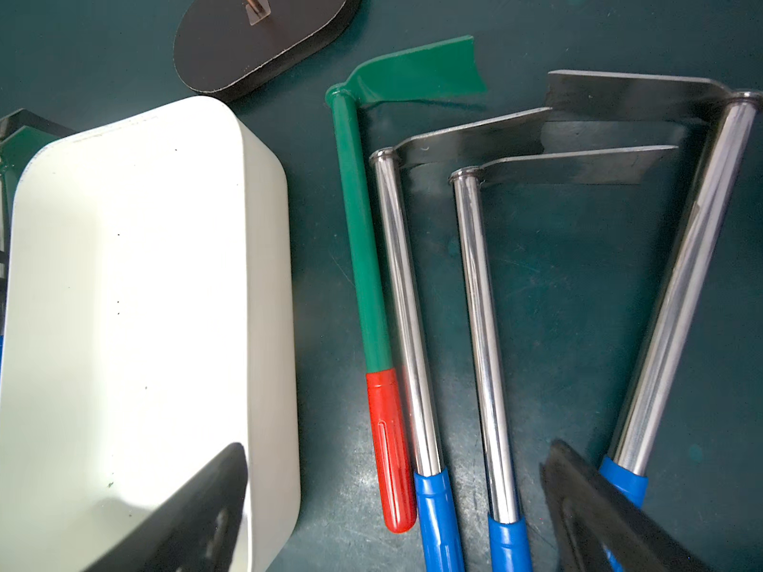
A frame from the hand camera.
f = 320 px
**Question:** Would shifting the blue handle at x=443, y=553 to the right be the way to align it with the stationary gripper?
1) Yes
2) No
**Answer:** 2

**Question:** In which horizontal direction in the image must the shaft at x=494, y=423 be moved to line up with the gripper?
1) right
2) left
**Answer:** 2

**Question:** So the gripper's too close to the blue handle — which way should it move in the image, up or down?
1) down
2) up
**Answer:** 2

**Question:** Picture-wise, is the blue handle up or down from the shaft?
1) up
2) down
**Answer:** 2

